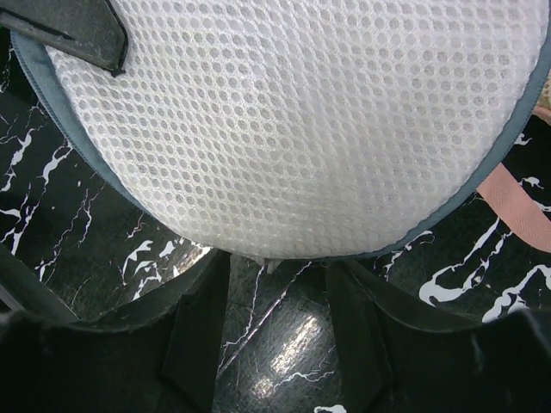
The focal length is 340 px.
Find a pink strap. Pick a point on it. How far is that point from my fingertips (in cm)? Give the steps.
Where the fingertips would meet: pixel (274, 254), depth ~ 14.9 cm
Pink strap: pixel (504, 194), depth ~ 20.7 cm
Ahead = object depth - fingertip depth = 20.7 - 14.9 = 5.8 cm
Right of the fingertips ~ 14.2 cm
Down from the fingertips ~ -2.9 cm
Total distance = sqrt(ahead**2 + right**2 + down**2) = sqrt(5.8**2 + 14.2**2 + (-2.9)**2) = 15.6 cm
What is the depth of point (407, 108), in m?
0.098
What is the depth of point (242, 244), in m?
0.112
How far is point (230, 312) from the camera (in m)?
0.236
